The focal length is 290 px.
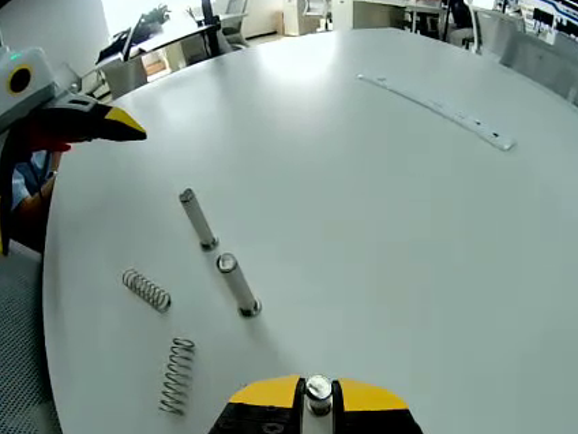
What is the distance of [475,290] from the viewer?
0.183 metres

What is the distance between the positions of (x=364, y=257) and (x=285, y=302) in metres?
0.070

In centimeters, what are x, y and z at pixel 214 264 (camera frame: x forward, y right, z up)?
(22.7, -6.0, -3.7)

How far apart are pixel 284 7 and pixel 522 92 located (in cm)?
459.5

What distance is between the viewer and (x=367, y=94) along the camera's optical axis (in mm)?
429

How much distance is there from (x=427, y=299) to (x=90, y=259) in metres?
0.310

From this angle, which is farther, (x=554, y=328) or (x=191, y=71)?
(x=191, y=71)

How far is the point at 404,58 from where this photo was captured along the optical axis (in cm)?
60.3

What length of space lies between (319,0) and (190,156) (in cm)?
450.3

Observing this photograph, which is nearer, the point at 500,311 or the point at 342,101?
the point at 500,311

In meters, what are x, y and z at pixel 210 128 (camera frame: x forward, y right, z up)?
(0.391, -0.113, 0.126)

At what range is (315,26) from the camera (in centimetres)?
387.2

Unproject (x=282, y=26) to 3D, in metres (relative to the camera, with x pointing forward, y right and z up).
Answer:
(4.131, -0.166, 3.217)

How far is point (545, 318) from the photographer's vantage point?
0.153 meters

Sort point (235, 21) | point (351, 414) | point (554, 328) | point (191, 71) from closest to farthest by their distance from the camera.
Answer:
point (351, 414) → point (554, 328) → point (191, 71) → point (235, 21)

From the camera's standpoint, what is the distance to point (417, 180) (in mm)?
274

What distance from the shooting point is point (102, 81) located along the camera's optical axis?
2.503 m

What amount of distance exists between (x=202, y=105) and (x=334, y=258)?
0.378m

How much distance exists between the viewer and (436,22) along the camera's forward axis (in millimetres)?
3035

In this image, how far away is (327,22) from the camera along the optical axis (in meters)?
3.639

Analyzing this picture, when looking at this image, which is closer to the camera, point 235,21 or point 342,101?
point 342,101

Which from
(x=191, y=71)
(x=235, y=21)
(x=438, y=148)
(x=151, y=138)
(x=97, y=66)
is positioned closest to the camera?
(x=438, y=148)

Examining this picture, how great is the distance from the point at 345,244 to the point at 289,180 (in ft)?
0.316
